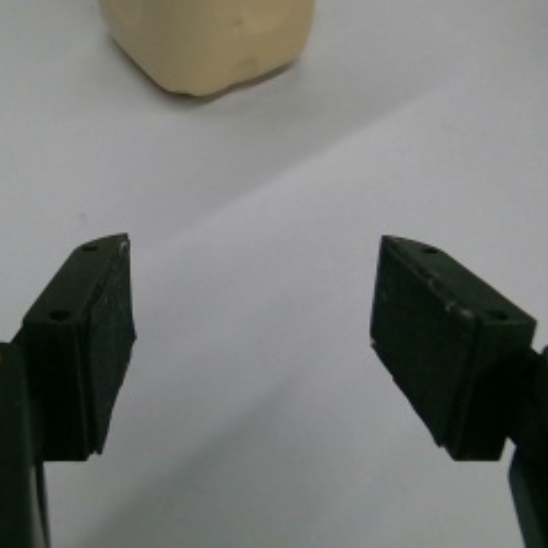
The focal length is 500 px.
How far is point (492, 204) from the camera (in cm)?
20.3
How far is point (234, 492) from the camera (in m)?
0.136
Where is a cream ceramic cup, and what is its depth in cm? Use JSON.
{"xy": [202, 44], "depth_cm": 19.2}
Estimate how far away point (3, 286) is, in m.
0.164
